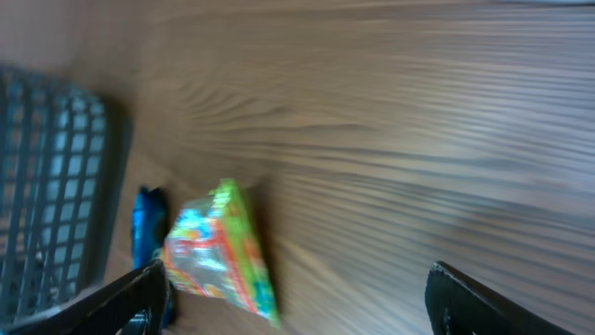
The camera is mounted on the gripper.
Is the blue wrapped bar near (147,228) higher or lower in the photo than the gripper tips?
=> higher
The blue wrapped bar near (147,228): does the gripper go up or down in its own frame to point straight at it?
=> down
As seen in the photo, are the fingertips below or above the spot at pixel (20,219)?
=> below
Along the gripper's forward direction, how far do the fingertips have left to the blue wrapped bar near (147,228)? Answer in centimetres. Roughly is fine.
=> 24 centimetres
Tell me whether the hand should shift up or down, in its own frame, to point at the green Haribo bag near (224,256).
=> down
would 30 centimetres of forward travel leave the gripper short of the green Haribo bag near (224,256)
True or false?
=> false
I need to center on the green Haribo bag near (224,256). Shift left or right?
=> left
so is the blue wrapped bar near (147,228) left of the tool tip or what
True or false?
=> true
